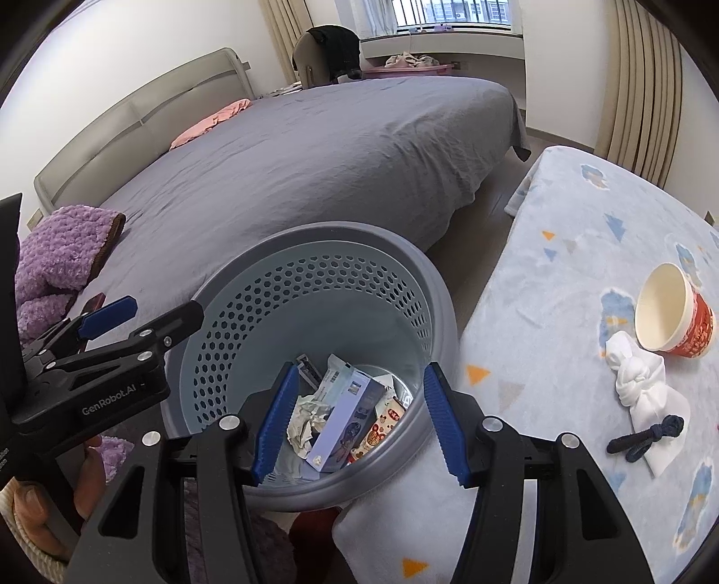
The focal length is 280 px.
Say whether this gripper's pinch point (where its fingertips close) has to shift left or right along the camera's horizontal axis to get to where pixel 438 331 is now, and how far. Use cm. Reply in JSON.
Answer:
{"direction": "right", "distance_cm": 4.8}

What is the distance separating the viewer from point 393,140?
425mm

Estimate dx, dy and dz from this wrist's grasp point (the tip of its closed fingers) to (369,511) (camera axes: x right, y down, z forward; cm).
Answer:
(0.3, 8.5, 0.3)

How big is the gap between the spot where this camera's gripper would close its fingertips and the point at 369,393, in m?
0.255

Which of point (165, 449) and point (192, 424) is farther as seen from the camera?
point (192, 424)

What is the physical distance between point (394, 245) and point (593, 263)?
0.204m

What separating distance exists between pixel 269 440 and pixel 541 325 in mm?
199

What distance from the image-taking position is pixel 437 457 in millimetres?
145

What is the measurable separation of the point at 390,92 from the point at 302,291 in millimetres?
732

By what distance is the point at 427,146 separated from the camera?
466 mm

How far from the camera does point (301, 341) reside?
0.391 metres

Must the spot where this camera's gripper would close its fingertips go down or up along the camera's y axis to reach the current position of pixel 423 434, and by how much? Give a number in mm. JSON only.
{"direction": "down", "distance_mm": 37}

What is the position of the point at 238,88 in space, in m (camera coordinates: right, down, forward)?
(-0.997, -1.766, 1.544)

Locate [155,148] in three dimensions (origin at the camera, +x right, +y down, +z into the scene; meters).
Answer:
(-1.495, -1.152, 1.328)

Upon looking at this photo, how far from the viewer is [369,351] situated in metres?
0.417

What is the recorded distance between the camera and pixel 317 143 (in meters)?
0.435

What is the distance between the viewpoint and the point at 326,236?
11.12 inches

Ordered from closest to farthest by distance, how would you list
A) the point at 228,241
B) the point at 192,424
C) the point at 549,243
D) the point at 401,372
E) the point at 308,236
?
the point at 192,424
the point at 549,243
the point at 308,236
the point at 228,241
the point at 401,372

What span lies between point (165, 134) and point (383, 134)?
1961 millimetres

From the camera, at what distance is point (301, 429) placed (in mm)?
360

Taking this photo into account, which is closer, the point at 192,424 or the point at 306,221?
the point at 192,424

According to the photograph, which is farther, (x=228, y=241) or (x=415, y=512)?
(x=228, y=241)

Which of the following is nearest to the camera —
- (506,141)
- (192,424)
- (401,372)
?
(192,424)

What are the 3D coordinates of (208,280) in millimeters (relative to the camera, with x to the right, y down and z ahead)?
(-169, -30, 271)

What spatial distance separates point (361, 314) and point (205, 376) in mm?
205

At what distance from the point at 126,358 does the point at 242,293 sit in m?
0.224

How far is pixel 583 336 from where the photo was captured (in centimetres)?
16.4
